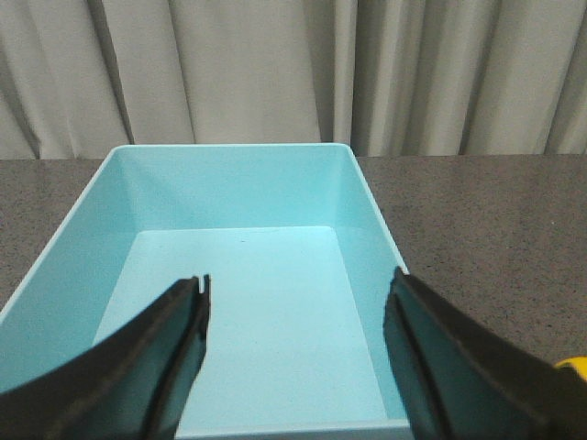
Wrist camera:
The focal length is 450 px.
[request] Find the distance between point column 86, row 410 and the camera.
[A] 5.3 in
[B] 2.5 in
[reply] [B] 2.5 in
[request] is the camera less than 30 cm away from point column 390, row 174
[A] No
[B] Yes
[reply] [A] No
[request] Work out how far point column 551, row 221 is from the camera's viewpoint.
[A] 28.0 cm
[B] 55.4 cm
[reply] [B] 55.4 cm
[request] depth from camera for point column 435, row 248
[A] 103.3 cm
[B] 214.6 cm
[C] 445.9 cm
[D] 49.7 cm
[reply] [D] 49.7 cm
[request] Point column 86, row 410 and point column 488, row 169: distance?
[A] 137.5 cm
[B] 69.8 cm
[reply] [B] 69.8 cm
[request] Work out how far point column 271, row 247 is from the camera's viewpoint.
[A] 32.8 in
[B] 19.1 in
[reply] [B] 19.1 in
